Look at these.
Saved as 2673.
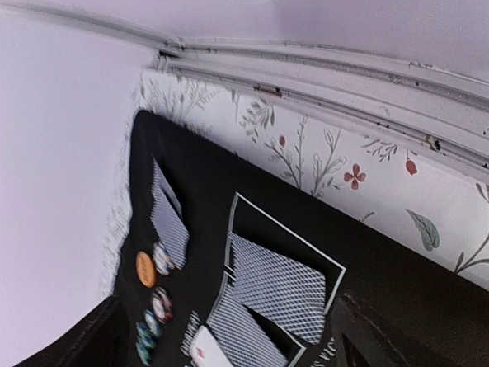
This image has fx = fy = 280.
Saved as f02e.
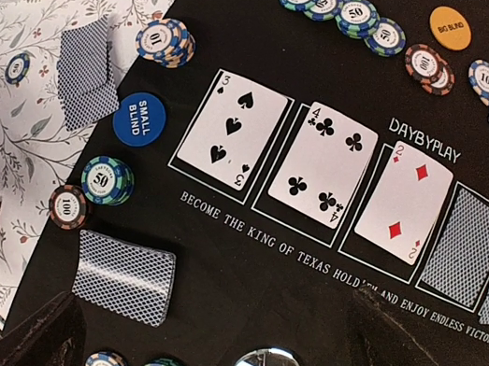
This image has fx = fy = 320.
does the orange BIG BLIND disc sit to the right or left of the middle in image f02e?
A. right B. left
A. right
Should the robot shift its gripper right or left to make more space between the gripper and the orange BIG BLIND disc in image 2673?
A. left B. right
B. right
